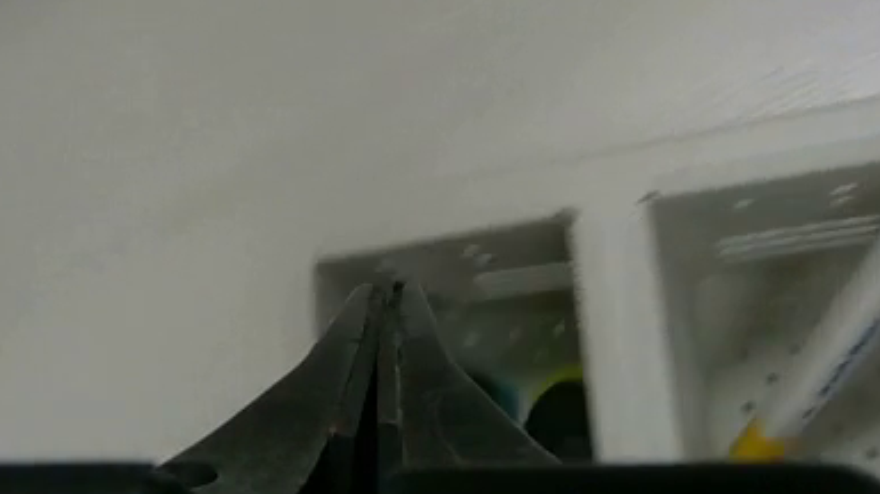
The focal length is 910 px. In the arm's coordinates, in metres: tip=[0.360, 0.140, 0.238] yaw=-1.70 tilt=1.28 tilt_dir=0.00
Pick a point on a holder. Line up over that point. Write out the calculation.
Holder: pixel (613, 296)
Going straight down, the gripper lands at: (646, 435)
Gap right in the picture ≈ 0.019 m (measured in the arm's xy plane; from this camera angle, the point appears left of the landing spot)
Gap up in the picture ≈ 0.021 m
Picture right, in the arm's axes = (cos(yaw), sin(yaw)) = (cos(-1.70), sin(-1.70)) = (-0.129, -0.992)
Picture up, in the arm's axes = (-sin(yaw), cos(yaw)) = (0.992, -0.129)
Move = gap right × picture right + gap up × picture up = 0.019 × (-0.129, -0.992) + 0.021 × (0.992, -0.129) = (0.018, -0.022) m
Goal = tip + move = (0.360, 0.140) + (0.018, -0.022) = (0.378, 0.118) m
Distance to move = √(0.018² + (-0.022)²) = 0.028 m
Lined up before moving (within 0.02 m)? 0.028 ≥ 0.02, so no
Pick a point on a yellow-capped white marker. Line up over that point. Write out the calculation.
Yellow-capped white marker: pixel (858, 314)
Going straight down, the gripper lands at: (646, 435)
Gap right in the picture ≈ 0.074 m
Gap up in the picture ≈ 0.017 m
Picture right, in the arm's axes = (cos(yaw), sin(yaw)) = (cos(-1.70), sin(-1.70)) = (-0.129, -0.992)
Picture up, in the arm's axes = (-sin(yaw), cos(yaw)) = (0.992, -0.129)
Move = gap right × picture right + gap up × picture up = 0.074 × (-0.129, -0.992) + 0.017 × (0.992, -0.129) = (0.007, -0.076) m
Goal = tip + move = (0.360, 0.140) + (0.007, -0.076) = (0.367, 0.064) m
Distance to move = √(0.007² + (-0.076)²) = 0.076 m
Lined up before moving (within 0.02 m)? 0.076 ≥ 0.02, so no
